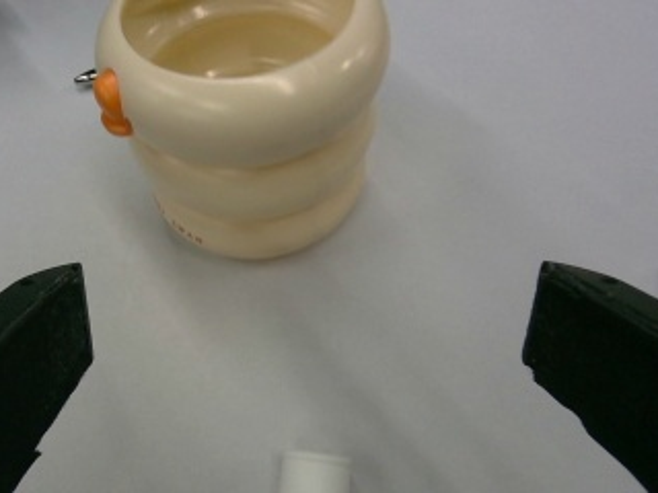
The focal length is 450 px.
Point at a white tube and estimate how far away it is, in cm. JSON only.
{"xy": [317, 469], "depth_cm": 16.5}
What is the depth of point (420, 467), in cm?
16.5
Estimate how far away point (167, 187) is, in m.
0.17
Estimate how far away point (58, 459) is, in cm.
17.3
